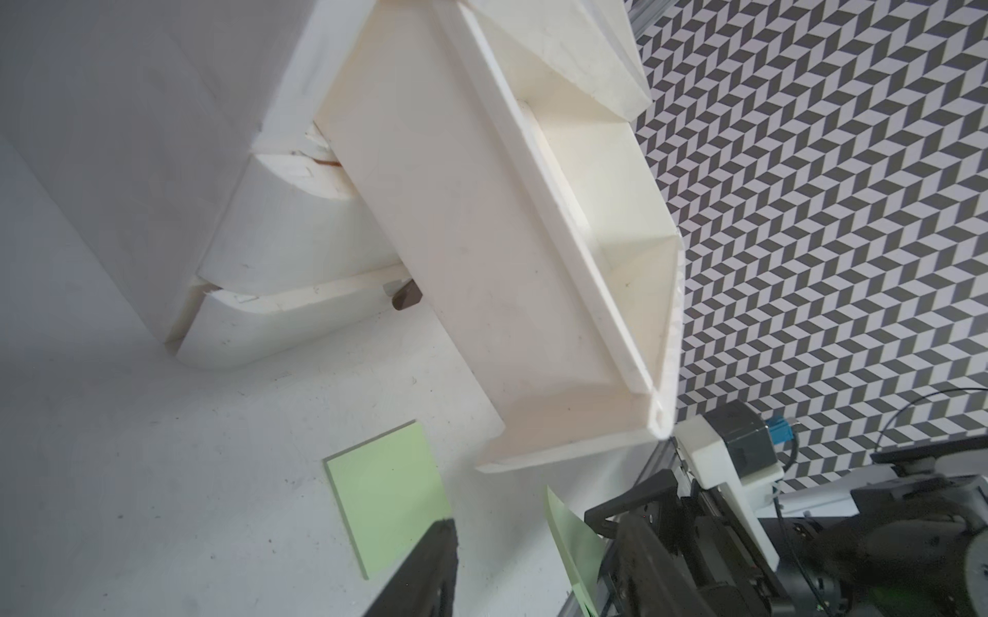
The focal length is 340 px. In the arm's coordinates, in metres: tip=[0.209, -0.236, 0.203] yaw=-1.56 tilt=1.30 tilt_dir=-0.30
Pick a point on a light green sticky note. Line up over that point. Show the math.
Light green sticky note: pixel (386, 481)
Going straight down, the gripper lands at: (269, 578)
Gap right in the picture ~ 0.056 m
Gap up in the picture ~ 0.062 m
Picture right, in the arm's axes = (cos(yaw), sin(yaw)) = (cos(-1.56), sin(-1.56)) = (0.011, -1.000)
Picture up, in the arm's axes = (-sin(yaw), cos(yaw)) = (1.000, 0.011)
Move = gap right * picture right + gap up * picture up = 0.056 * (0.011, -1.000) + 0.062 * (1.000, 0.011) = (0.063, -0.055) m
New position = tip + move = (0.209, -0.236) + (0.063, -0.055) = (0.272, -0.291) m
Length of the move = sqrt(0.063**2 + (-0.055)**2) = 0.084 m
Already lined up (within 0.02 m)? 0.084 >= 0.02, so no
